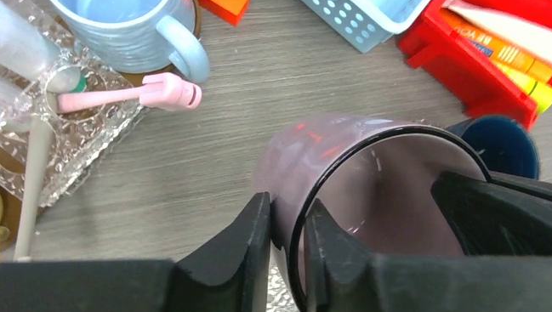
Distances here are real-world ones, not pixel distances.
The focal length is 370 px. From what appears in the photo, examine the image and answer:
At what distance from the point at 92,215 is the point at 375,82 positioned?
1.017ft

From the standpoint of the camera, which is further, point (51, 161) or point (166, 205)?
point (166, 205)

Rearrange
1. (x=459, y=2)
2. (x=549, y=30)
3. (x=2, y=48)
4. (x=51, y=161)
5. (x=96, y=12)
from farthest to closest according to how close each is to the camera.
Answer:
1. (x=459, y=2)
2. (x=549, y=30)
3. (x=96, y=12)
4. (x=51, y=161)
5. (x=2, y=48)

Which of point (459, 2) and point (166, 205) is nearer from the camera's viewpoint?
point (166, 205)

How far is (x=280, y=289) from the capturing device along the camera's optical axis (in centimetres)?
35.4

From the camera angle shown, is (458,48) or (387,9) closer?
(458,48)

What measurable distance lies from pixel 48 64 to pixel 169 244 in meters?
0.18

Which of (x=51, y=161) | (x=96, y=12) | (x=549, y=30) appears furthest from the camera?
(x=549, y=30)

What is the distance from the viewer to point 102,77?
0.26m

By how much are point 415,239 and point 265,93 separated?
239mm

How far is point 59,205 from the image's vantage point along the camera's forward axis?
0.33 meters

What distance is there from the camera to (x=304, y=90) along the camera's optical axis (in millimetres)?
381

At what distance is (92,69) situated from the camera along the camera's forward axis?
255 millimetres

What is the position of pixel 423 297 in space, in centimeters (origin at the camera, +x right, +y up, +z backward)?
(1.3, -1.3, -3.2)

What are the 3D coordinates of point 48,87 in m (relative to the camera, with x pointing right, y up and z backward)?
(-0.149, 0.045, -0.246)

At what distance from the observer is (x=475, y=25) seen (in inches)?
15.24

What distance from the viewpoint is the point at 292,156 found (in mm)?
149

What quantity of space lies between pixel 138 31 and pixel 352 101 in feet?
0.72

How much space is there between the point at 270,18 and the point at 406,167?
0.27 m

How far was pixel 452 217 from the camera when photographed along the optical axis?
15.1cm

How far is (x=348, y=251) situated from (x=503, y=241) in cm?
7.6

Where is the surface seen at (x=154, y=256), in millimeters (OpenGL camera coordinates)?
(-111, -92, -341)

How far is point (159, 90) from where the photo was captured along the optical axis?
18.5 centimetres
